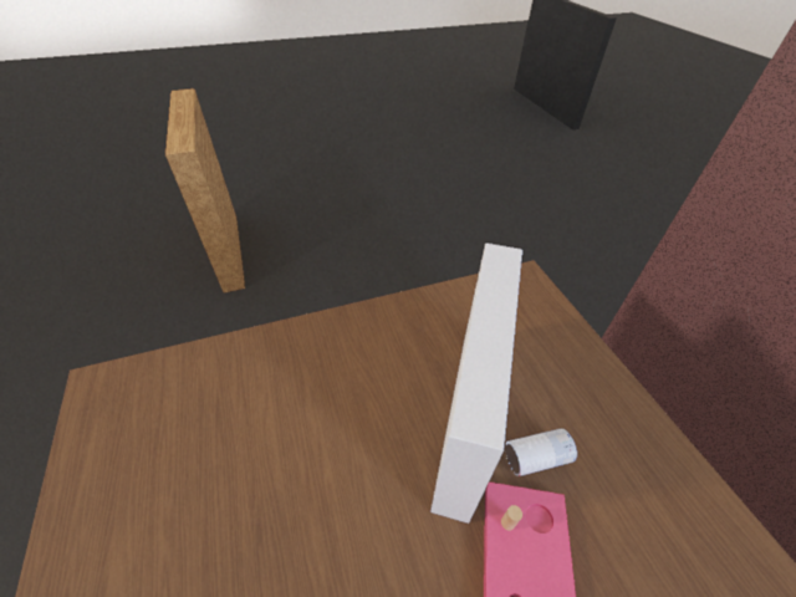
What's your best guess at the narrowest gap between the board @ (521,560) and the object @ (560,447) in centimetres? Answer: 1.1
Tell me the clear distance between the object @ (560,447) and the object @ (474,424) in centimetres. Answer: 2.5
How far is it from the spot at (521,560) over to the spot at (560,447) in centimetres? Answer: 10.9
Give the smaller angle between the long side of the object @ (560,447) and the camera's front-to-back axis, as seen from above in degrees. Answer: 75
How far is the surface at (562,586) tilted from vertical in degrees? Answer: 90
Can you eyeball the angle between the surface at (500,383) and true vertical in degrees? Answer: 90
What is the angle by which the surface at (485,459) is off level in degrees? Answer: 90
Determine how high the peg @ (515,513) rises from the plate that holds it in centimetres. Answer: 3.0
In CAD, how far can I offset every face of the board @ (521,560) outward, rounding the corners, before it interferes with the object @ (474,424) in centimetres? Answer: 1.1
